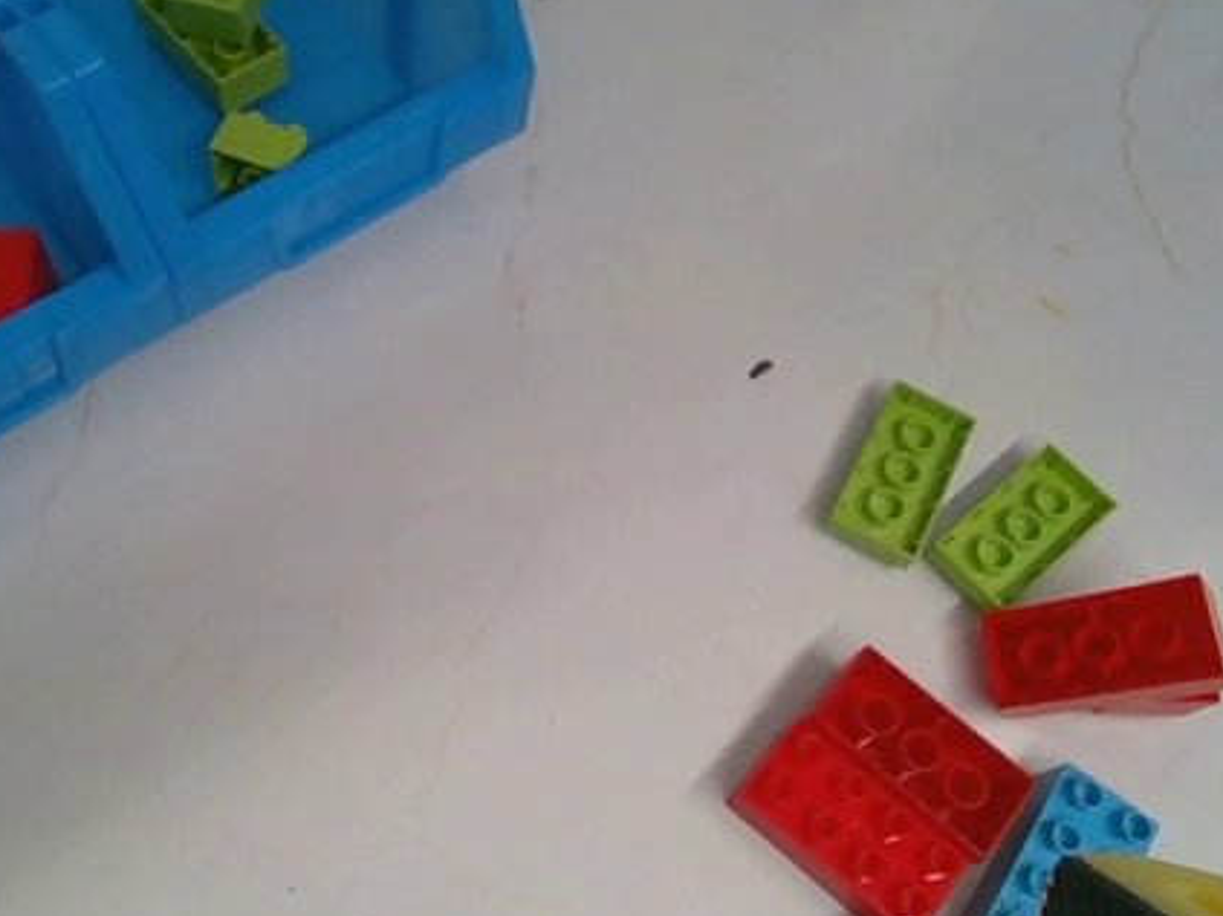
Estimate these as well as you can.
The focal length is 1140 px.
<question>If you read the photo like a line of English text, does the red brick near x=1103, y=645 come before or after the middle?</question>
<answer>After.</answer>
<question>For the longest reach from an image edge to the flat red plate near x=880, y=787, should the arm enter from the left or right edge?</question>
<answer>Left.</answer>
